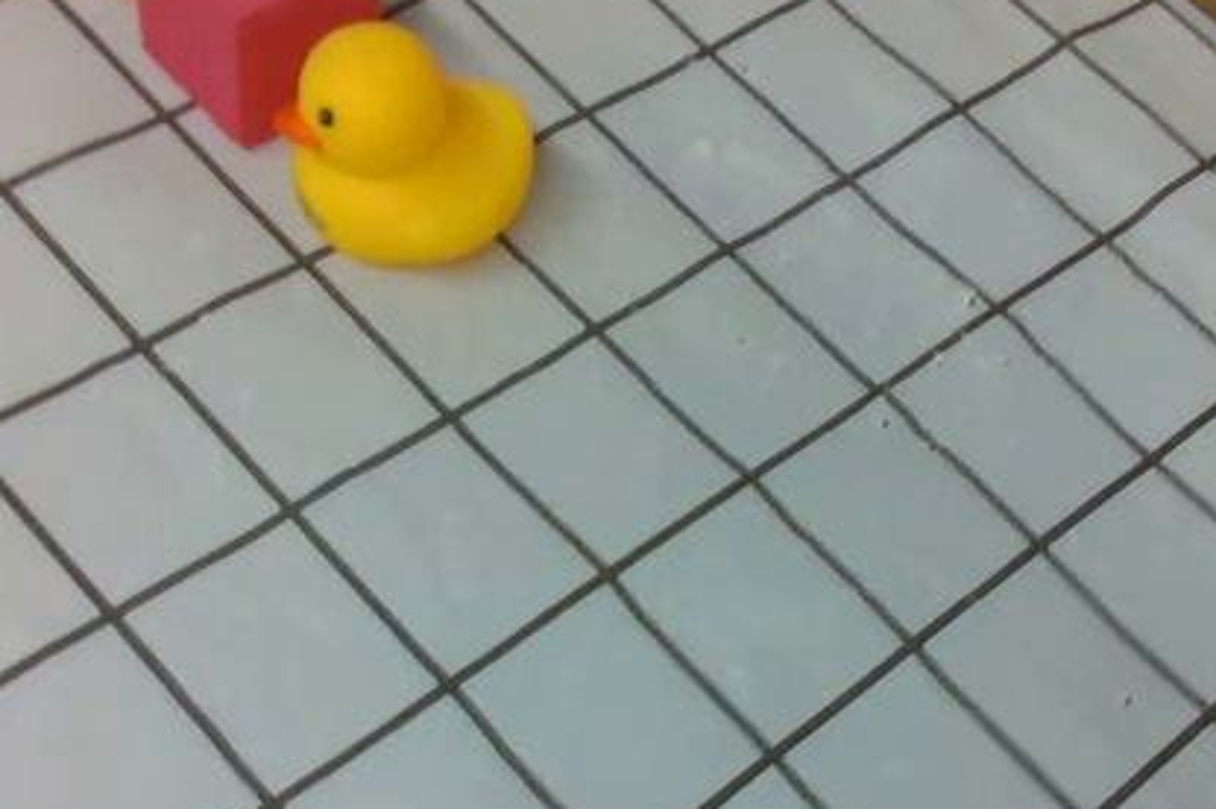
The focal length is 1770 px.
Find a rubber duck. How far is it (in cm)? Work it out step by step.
Location: (405, 148)
Edge pixels: (298, 91), (506, 222)
Span in the image = √((506 − 298)² + (222 − 91)²) = 246 px
Real span ≈ 4.9 cm
Distance from the camera = focal length × real span ÷ span in the image = 1770 × 4.9 ÷ 246 = 35.3 cm
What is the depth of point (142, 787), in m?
0.312
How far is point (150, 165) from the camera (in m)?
0.380
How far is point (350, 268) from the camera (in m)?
0.375
